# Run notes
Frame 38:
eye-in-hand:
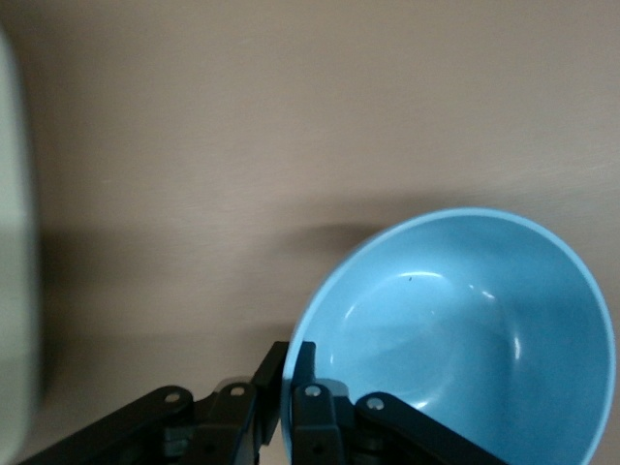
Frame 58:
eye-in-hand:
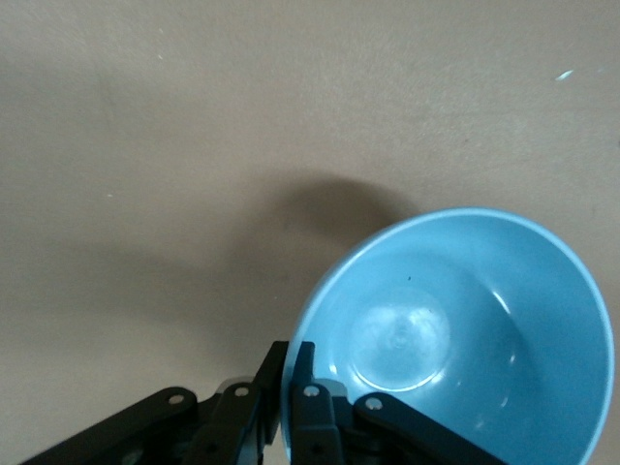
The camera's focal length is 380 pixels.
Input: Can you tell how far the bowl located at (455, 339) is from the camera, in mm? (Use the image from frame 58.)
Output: 196
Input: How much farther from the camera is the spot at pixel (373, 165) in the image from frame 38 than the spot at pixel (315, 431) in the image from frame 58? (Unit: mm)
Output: 93
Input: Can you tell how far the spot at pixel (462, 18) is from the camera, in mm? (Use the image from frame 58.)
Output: 185
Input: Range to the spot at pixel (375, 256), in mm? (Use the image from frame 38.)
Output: 165
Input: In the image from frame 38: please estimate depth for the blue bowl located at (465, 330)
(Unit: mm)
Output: 179
